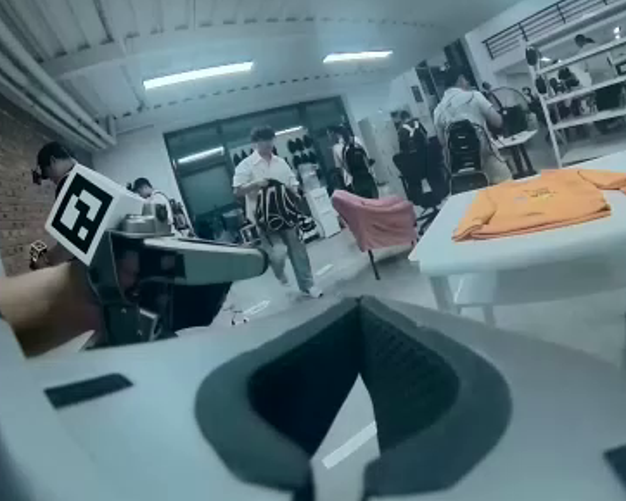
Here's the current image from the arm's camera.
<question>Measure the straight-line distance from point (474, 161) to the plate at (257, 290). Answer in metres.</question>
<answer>Can't see any plate.</answer>
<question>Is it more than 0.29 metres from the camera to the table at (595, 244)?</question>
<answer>Yes.</answer>
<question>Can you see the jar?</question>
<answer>No.</answer>
